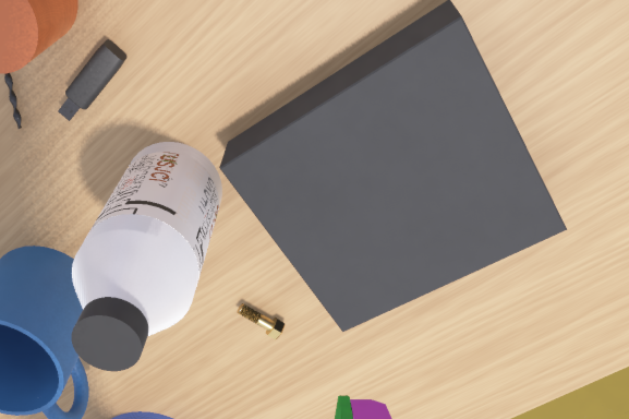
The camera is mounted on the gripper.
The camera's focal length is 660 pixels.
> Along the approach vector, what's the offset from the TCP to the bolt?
0.261 m
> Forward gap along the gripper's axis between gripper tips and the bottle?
0.174 m
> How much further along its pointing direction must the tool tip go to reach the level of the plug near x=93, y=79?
0.279 m
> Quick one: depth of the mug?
0.442 m
